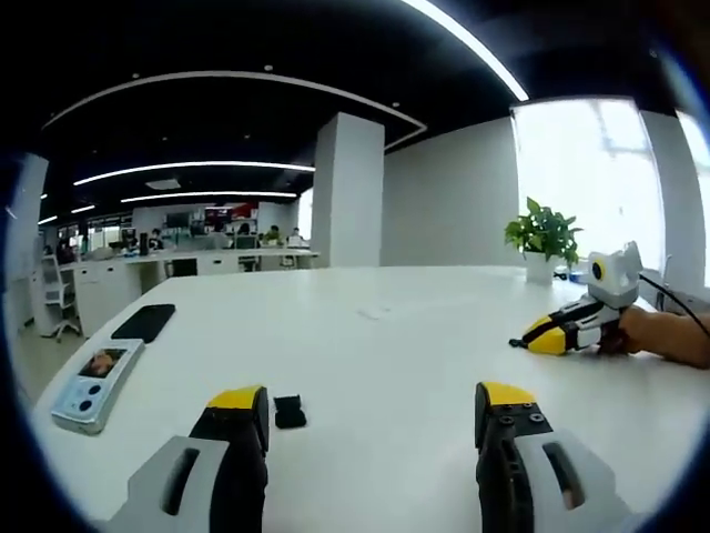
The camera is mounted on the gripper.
Question: Need to know the nearer one: the point at (490,232) or the white table near (388,366).
Options: the white table near (388,366) | the point at (490,232)
Answer: the white table near (388,366)

Question: Could you check which is nearer to the camera, the point at (520,223) or the point at (429,331)?
Options: the point at (429,331) | the point at (520,223)
Answer: the point at (429,331)

Question: At what distance from the camera does the point at (164,312) appear?
Options: 56.1 centimeters | 13.5 centimeters | 114.5 centimeters | 27.5 centimeters
Answer: 27.5 centimeters

Question: What's the spatial distance between the white table near (388,366) and the point at (437,190)?
Options: 318.0 centimeters | 630.8 centimeters
Answer: 318.0 centimeters

Question: Tell me which of the point at (182,299) and the point at (437,190) is more distant from the lens.
Options: the point at (437,190) | the point at (182,299)
Answer: the point at (437,190)

Question: Along the viewing direction, how far away is the point at (332,179)?
Options: 269.4 centimeters | 169.3 centimeters
Answer: 269.4 centimeters

